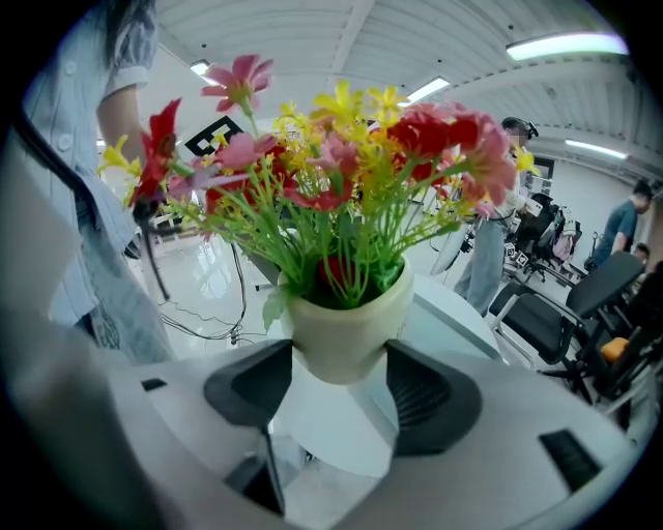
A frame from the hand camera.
Input: In three-dimensional space, how far apart are the spot at (311,354) and the spot at (412,337)? Round it. Don't use digits.
Output: Ten inches.
Input: I want to know how far the spot at (411,321) is from the camera. Round it. Don't use digits.
Output: Twelve inches.
Input: Is the spot at (317,290) less than 6 inches away from where the picture was taken?
Output: Yes.
